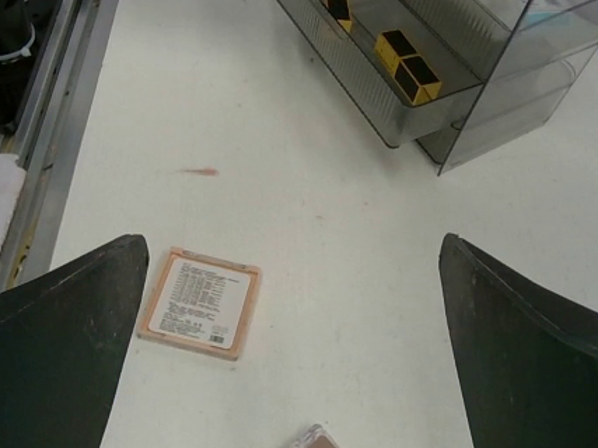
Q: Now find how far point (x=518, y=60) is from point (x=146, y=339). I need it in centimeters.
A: roughly 34.6 centimeters
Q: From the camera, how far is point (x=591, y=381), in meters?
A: roughly 0.070 meters
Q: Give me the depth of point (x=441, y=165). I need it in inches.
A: roughly 19.6 inches
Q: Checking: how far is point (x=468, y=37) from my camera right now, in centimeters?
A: roughly 42.6 centimeters
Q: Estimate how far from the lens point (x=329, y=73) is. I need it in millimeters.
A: roughly 562 millimeters
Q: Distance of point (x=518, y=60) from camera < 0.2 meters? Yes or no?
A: no
